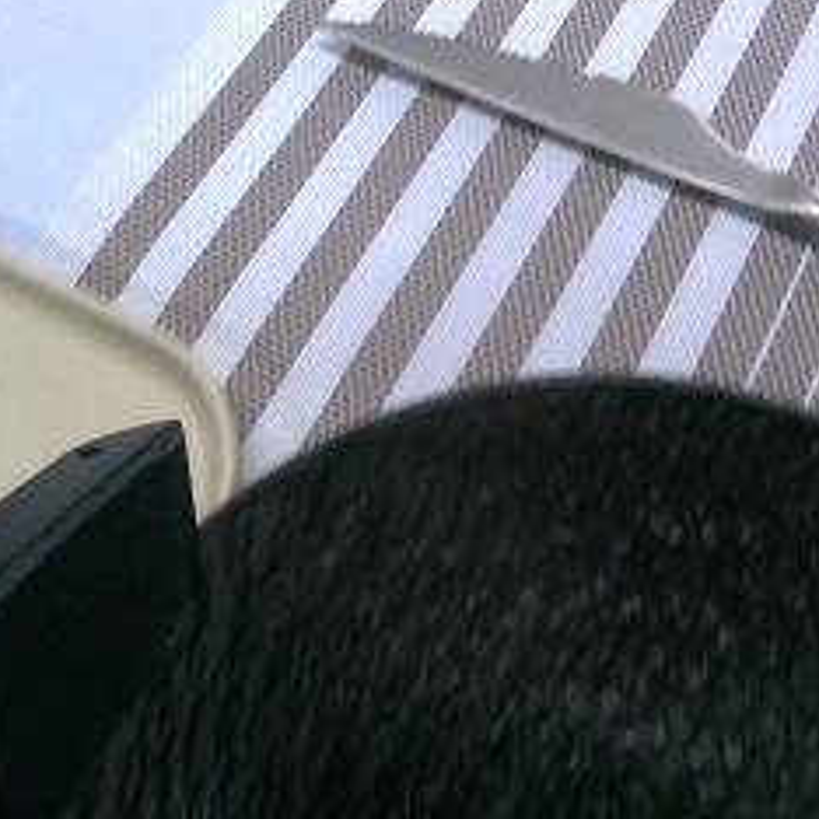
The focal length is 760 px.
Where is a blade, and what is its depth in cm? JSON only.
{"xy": [600, 110], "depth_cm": 18.4}
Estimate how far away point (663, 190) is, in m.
0.180
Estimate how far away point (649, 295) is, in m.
0.172
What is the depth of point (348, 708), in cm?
13.2
